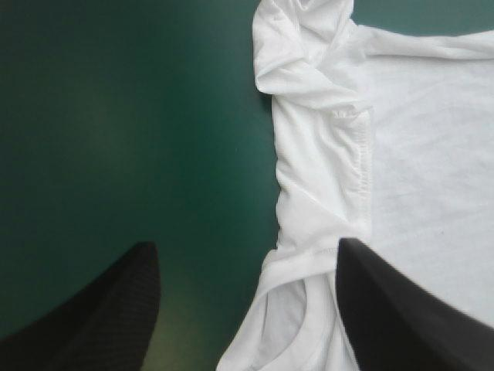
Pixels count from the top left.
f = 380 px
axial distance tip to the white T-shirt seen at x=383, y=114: 23.8 centimeters
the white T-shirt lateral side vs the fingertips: right
